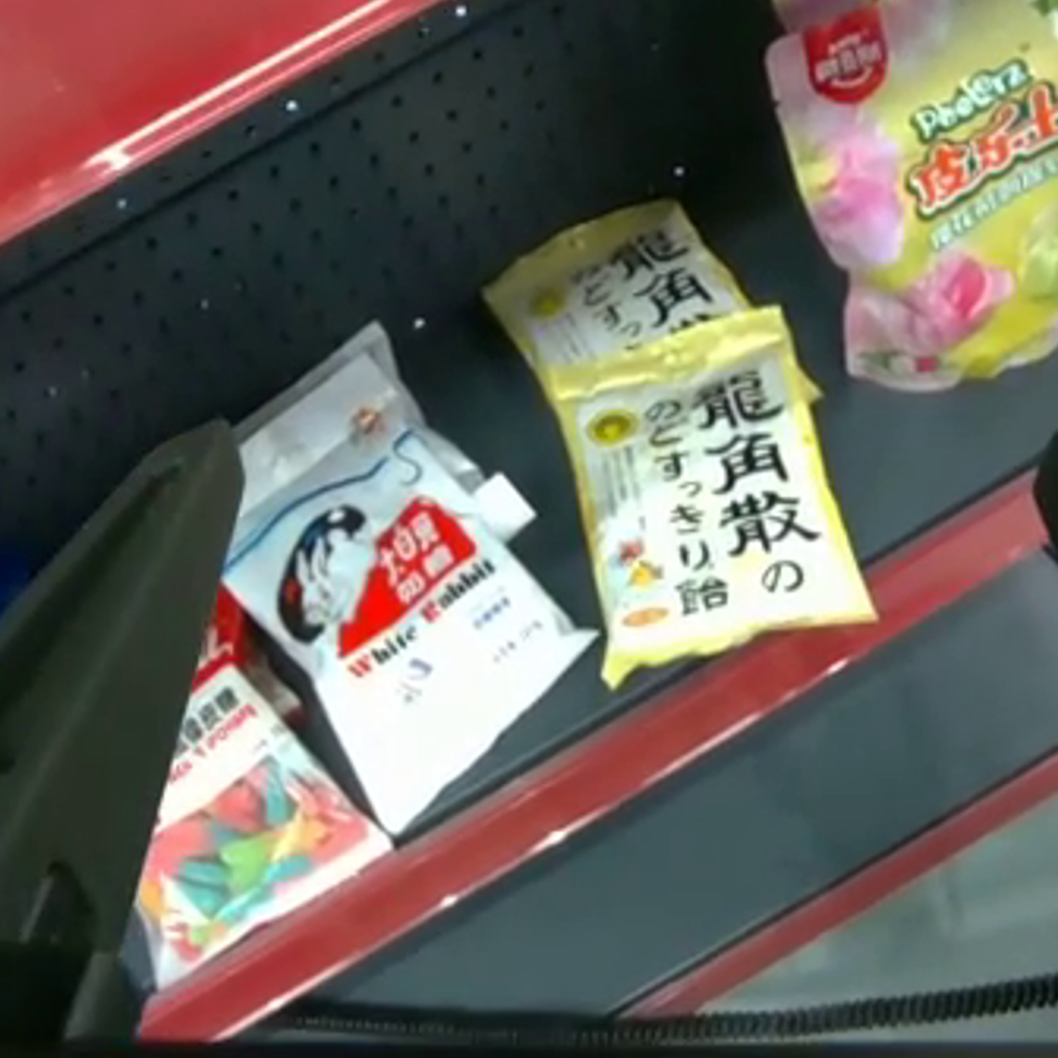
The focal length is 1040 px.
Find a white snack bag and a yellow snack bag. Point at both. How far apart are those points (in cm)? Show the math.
White snack bag: at (376, 580), depth ≈ 52.8 cm
Yellow snack bag: at (713, 524), depth ≈ 51.6 cm
Offset in the image plane ≈ 17.2 cm
Depth offset = 52.8 − 51.6 = 1.2 cm
Straight-line distance = √(offset in the image plane² + depth offset²) = √(17.2² + 1.2²) = 17.2 cm
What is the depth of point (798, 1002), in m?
0.870
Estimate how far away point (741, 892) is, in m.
0.825
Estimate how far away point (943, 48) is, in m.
0.437
